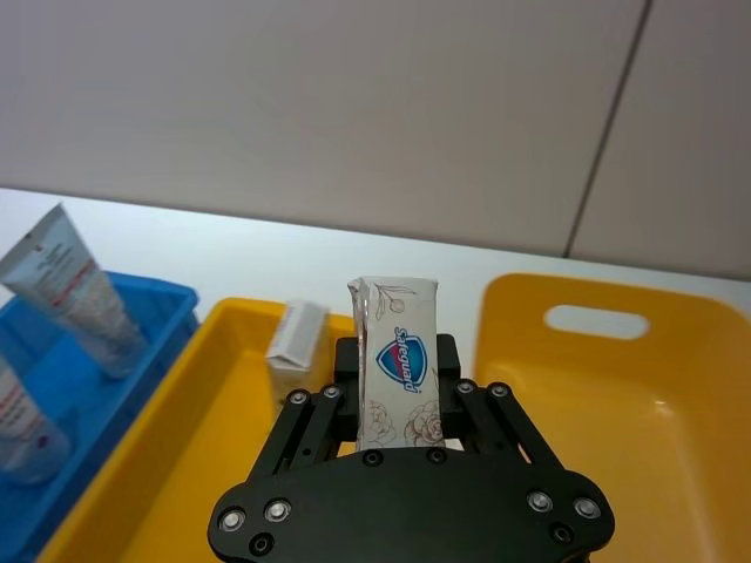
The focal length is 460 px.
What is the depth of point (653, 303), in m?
0.366
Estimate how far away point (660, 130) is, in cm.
43.1
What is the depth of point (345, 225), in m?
0.605
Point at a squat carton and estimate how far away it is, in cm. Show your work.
Position in the image: (396, 307)
Edge pixels: (358, 363), (436, 359)
Size in the image = √((436 - 358)² + (363 - 359)²) = 78 px
True size ≈ 2.6 cm
Distance = focal length · true size / size in the image = 460 · 2.6 / 78 = 15.3 cm
